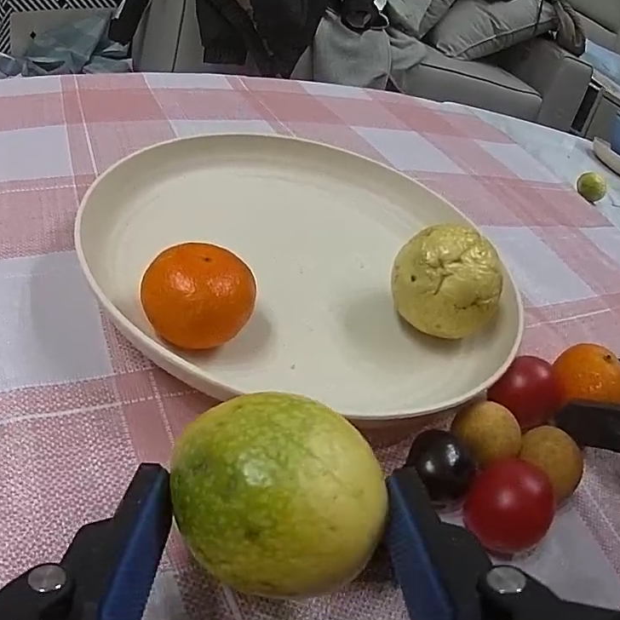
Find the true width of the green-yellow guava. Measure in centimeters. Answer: 4.6 cm
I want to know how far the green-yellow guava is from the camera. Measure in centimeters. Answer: 9.8 cm
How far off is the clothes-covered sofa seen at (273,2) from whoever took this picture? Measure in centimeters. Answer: 87.4 cm
